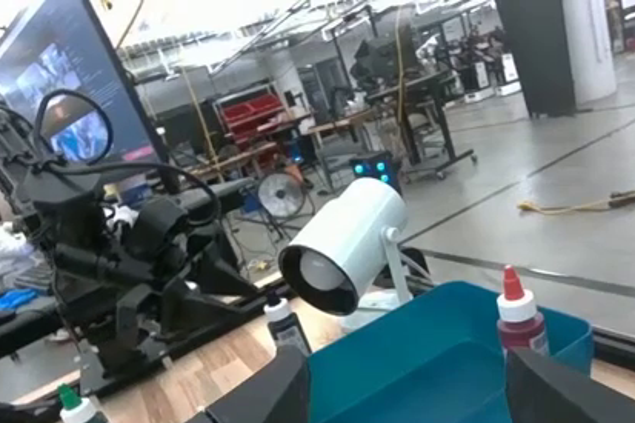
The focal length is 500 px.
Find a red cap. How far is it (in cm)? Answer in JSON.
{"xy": [511, 282], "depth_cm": 37.5}
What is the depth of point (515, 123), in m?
5.413
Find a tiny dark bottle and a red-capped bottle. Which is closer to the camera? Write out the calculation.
Tiny dark bottle: at (283, 320), depth ~ 53.7 cm
Red-capped bottle: at (521, 320), depth ~ 37.5 cm
Comparison: 37.5 < 53.7
Answer: red-capped bottle
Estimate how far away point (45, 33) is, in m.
1.151
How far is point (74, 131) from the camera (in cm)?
124.7
